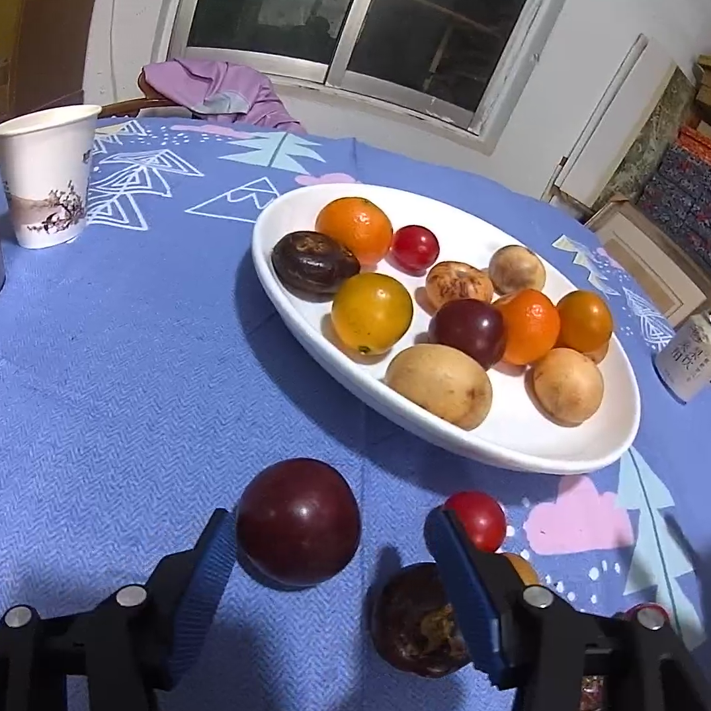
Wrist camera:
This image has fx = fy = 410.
Query: Counting pixel columns from the left edge, does the wrinkled dark fruit at 417,620 sit in a lower-numbered column than the dark red plum?
1) yes
2) no
Result: 2
Query: Horizontally in the camera view, the space between the dark red plum and the wrinkled dark fruit at 417,620 lies on which side of the wrinkled dark fruit at 417,620, left or right?
1) right
2) left
Result: 2
